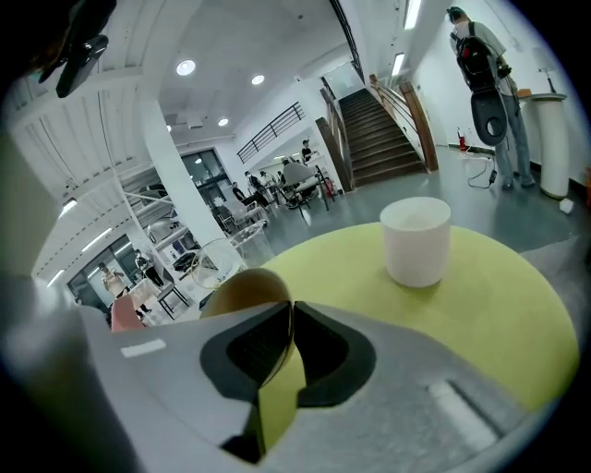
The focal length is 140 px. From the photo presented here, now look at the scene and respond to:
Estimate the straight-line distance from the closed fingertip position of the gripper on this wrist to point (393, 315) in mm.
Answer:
134

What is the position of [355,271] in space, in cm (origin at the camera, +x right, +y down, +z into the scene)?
(10.6, 6.3, 21.7)

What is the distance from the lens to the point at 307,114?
5.935 feet

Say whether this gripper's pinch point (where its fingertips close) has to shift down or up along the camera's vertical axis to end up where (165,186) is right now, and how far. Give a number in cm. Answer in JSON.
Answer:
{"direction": "up", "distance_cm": 55.0}

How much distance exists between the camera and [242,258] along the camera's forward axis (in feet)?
0.829

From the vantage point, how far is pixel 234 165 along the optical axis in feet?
21.464

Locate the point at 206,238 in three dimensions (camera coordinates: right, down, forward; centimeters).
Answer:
(-93.4, 5.9, 139.4)

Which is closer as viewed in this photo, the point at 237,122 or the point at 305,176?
the point at 305,176

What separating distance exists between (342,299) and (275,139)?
23.687 feet

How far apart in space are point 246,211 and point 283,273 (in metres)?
2.634

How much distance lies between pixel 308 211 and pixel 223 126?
712.6 centimetres

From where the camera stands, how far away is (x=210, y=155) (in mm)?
5919

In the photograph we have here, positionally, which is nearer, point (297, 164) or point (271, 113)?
point (297, 164)

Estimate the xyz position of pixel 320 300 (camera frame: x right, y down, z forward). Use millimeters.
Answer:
(45, 104, 201)

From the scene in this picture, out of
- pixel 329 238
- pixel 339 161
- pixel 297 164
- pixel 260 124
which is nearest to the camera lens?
pixel 329 238

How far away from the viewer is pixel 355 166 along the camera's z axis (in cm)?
232.3

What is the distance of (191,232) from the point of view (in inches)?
52.15

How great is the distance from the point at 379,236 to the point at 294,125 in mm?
6751

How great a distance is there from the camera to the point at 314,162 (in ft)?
7.411

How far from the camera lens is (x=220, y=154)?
612.6 cm

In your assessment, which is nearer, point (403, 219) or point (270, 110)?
point (403, 219)

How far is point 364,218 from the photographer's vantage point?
1.304 metres

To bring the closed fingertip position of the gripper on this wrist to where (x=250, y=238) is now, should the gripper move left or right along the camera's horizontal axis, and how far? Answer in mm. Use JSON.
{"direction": "left", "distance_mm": 66}

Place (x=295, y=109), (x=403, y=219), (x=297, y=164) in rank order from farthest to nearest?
(x=295, y=109) > (x=297, y=164) > (x=403, y=219)

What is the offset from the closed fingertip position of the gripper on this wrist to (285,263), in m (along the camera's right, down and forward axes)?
(-0.008, 0.022, 0.234)

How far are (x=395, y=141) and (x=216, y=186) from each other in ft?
22.810

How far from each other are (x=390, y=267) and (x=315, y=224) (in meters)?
1.587
